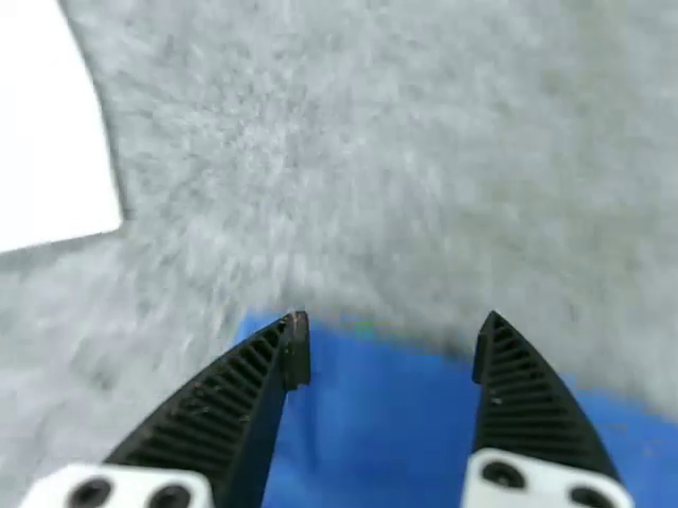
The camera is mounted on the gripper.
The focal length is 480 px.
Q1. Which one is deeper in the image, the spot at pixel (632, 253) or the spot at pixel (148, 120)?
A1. the spot at pixel (632, 253)

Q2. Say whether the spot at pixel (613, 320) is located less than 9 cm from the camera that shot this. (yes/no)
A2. no

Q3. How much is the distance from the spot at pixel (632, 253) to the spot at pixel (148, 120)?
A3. about 16.0 cm

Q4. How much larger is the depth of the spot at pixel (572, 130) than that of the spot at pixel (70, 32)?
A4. about 2.3 cm

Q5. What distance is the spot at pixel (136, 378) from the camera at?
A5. about 15.0 cm

